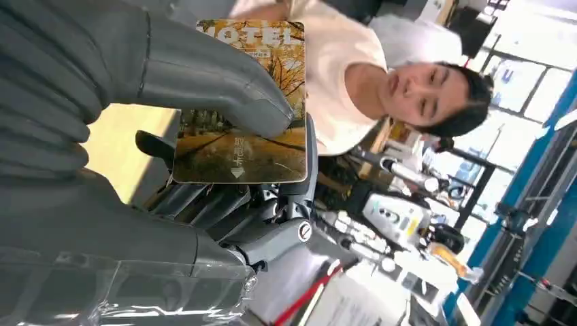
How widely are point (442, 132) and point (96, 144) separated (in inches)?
30.51

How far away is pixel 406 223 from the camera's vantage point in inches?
72.05

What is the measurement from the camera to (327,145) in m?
0.88

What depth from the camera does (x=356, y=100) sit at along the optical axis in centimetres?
81.5

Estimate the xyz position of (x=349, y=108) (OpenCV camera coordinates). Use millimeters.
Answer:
(168, -159, 823)

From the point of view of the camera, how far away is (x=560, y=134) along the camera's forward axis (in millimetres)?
4110

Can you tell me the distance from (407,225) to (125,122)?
5.666 ft

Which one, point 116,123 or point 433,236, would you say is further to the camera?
point 433,236

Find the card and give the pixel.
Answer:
[211, 156]

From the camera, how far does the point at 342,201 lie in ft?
6.59

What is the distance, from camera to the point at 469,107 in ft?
2.29

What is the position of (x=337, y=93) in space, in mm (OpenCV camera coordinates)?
(133, -200, 817)

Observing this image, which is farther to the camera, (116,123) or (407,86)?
(407,86)

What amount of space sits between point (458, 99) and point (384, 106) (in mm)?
177

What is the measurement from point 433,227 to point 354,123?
1.34m

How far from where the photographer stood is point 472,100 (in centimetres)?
69.0

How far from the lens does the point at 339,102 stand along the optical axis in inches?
32.41
